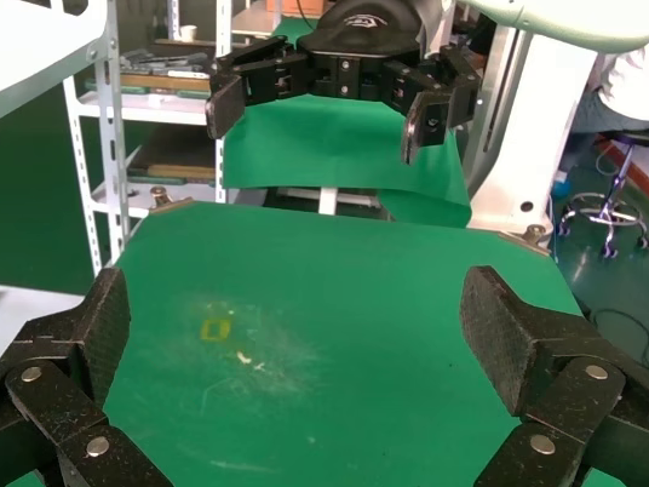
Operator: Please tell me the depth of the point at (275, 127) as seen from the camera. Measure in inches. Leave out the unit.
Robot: 62.1
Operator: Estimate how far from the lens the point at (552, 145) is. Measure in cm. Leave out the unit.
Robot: 217.9
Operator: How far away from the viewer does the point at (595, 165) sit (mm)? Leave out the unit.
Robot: 3502
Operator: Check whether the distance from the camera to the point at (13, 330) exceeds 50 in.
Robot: no
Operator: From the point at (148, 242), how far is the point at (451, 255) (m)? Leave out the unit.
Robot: 0.441
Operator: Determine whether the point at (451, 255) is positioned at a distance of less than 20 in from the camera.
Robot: no
